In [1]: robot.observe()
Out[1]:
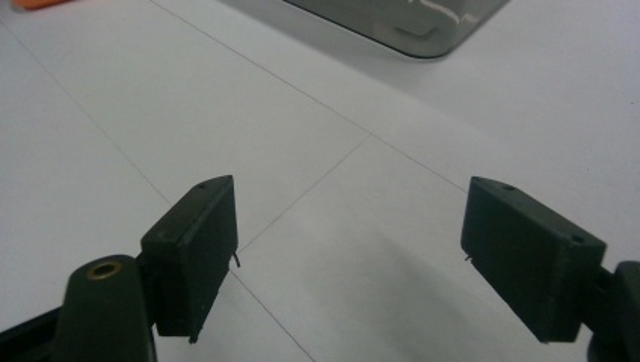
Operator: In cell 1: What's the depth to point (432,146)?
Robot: around 16.1 cm
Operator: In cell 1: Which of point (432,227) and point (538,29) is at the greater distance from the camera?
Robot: point (538,29)
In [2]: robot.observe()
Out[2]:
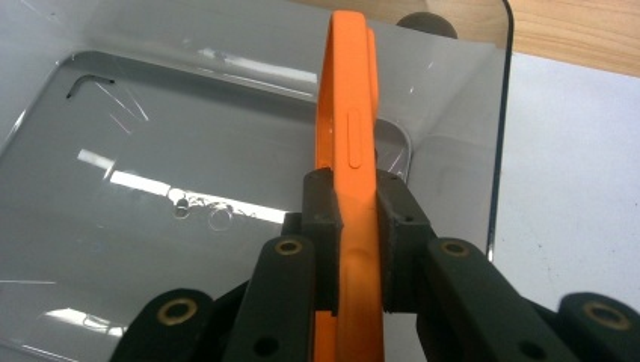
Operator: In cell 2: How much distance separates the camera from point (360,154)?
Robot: around 8.4 cm
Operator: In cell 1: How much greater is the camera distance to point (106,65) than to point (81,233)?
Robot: around 6.8 cm
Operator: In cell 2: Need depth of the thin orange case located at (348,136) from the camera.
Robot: around 8.6 cm
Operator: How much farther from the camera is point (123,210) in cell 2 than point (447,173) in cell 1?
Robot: 2.3 cm
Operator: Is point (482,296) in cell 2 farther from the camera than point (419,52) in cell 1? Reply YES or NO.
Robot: NO
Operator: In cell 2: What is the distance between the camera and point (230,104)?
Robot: around 19.8 cm
